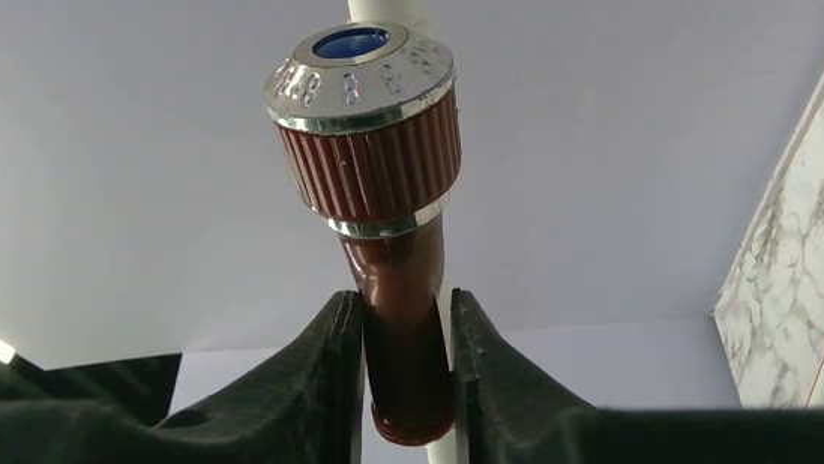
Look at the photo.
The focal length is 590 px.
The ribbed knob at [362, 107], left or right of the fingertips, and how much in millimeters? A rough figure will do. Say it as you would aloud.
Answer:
Six millimetres left.
